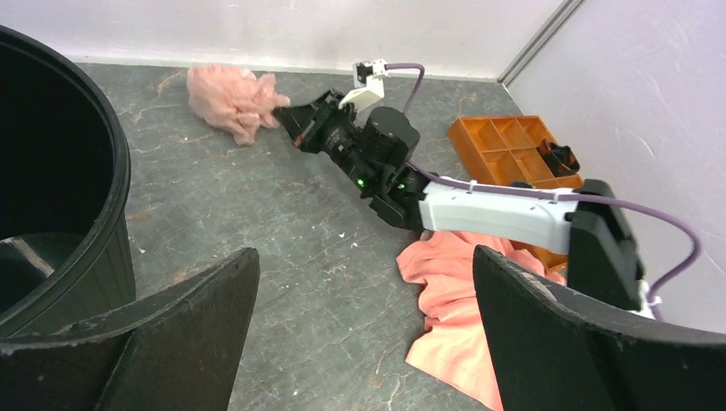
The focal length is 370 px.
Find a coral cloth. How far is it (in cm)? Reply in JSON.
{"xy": [235, 98], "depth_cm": 55.8}
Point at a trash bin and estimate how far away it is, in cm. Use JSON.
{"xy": [67, 270], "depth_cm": 18.9}
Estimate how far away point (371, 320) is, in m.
0.52
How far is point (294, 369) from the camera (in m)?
0.45
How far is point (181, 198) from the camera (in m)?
0.51
